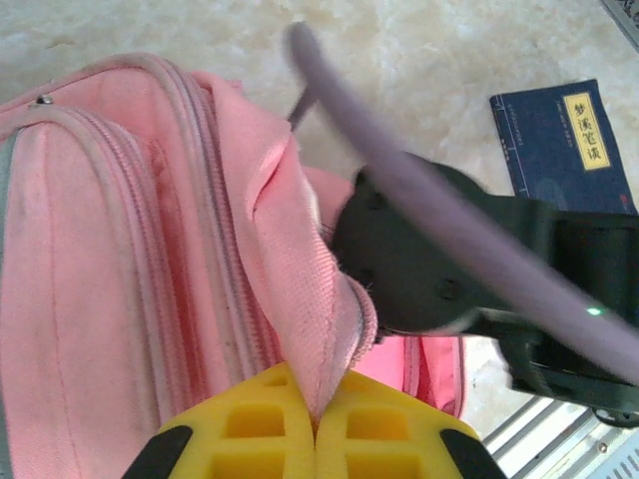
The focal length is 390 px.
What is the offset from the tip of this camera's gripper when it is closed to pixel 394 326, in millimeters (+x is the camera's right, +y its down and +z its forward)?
(25, -8, 29)

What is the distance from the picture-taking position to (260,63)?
43.3 cm

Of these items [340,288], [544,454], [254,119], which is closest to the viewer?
[340,288]

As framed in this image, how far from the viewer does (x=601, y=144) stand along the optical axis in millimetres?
456

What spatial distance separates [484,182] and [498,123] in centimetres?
7.4

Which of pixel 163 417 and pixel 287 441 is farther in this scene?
pixel 163 417

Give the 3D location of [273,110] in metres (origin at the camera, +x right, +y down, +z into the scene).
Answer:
(-0.043, -0.144, 0.426)

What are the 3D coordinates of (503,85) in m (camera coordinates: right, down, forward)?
(0.228, -0.189, 0.466)

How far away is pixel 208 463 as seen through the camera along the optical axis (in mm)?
57

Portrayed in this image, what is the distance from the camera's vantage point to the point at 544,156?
44.9 centimetres

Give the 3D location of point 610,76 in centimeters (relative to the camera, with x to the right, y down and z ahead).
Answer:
(37.3, -20.9, 48.7)

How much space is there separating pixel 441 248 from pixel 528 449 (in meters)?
0.394

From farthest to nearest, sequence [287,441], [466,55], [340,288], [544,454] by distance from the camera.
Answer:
[466,55], [544,454], [340,288], [287,441]

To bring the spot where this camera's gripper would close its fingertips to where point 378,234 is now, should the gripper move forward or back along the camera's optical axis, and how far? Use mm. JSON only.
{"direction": "forward", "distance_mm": 37}

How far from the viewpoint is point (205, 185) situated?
0.441 ft

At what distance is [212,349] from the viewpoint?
13.3cm

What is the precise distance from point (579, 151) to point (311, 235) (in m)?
0.491

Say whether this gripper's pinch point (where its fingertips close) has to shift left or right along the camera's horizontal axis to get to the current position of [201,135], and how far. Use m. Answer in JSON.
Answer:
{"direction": "left", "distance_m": 0.040}

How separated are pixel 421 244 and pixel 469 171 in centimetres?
35.9

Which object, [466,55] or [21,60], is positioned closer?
[21,60]

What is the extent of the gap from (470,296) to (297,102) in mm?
352

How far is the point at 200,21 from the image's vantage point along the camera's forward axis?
43.3 centimetres

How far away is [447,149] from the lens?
444 mm

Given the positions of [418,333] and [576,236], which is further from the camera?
[576,236]

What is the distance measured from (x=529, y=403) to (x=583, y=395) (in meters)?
0.292

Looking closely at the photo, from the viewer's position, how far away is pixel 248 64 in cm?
43.1

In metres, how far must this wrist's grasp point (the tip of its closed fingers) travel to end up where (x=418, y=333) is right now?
0.042
